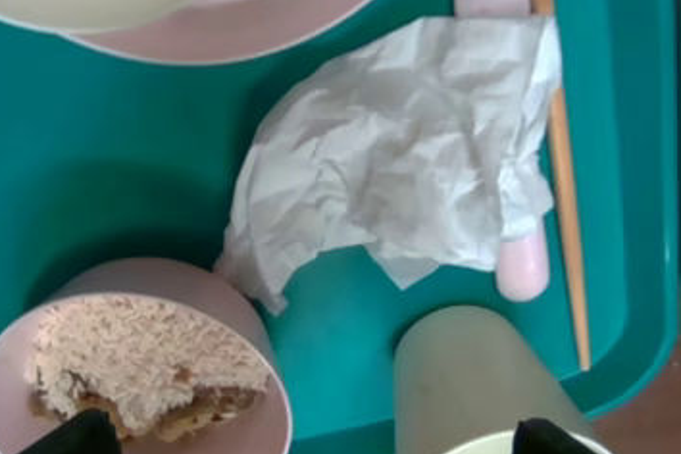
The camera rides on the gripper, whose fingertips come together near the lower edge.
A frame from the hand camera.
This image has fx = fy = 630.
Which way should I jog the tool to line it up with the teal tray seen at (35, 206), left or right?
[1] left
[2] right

1

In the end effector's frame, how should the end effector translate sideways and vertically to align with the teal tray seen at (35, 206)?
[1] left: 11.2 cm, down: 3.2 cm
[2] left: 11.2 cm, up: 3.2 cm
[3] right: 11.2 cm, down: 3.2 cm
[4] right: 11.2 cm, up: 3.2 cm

1

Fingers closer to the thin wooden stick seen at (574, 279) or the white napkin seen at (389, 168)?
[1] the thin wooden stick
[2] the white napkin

2

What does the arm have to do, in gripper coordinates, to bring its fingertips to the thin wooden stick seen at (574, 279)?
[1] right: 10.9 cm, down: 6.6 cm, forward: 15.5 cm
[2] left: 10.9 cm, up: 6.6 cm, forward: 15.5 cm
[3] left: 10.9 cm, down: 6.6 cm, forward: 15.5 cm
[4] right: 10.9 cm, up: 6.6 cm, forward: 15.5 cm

1

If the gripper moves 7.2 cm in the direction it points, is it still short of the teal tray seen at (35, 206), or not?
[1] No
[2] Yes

2

